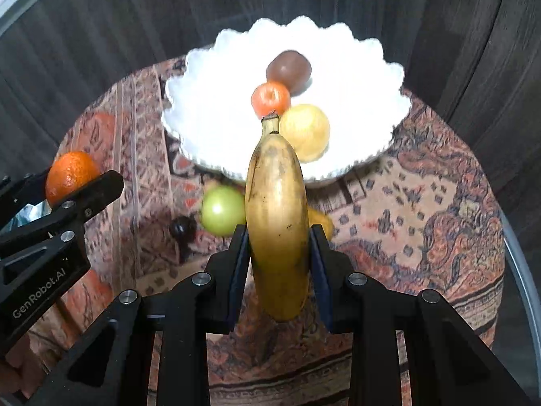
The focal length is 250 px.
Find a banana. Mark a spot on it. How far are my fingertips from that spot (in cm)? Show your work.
Where the fingertips would meet: pixel (279, 234), depth ≈ 12.9 cm
Banana: pixel (277, 220), depth ≈ 10.1 cm
Forward = object depth - fingertip depth = 10.1 - 12.9 = -2.8 cm
Right of the fingertips ≈ -0.1 cm
Down from the fingertips ≈ -1.4 cm
Distance = sqrt(forward^2 + right^2 + down^2) = sqrt((-2.8)^2 + (-0.1)^2 + (-1.4)^2) = 3.1 cm
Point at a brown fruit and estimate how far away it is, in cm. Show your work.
Location: (289, 71)
Opposite edges: (273, 60), (309, 85)
Size in the image = sqrt((309 - 273)^2 + (85 - 60)^2) = 44 px
Physical size ≈ 5.7 cm
Distance from the camera = focal length * physical size / size in the image = 250 * 5.7 / 44 = 32.4 cm
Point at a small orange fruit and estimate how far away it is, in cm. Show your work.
Location: (271, 99)
Opposite edges: (251, 103), (289, 94)
Size in the image = sqrt((289 - 251)^2 + (103 - 94)^2) = 39 px
Physical size ≈ 4.7 cm
Distance from the camera = focal length * physical size / size in the image = 250 * 4.7 / 39 = 30.1 cm
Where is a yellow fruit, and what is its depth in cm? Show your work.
Location: (307, 131)
Opposite edges: (290, 107), (323, 154)
Size in the image = sqrt((323 - 290)^2 + (154 - 107)^2) = 57 px
Physical size ≈ 5.7 cm
Distance from the camera = focal length * physical size / size in the image = 250 * 5.7 / 57 = 25.0 cm
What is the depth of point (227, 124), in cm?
30.9
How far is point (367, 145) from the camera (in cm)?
23.5
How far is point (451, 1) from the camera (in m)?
0.216
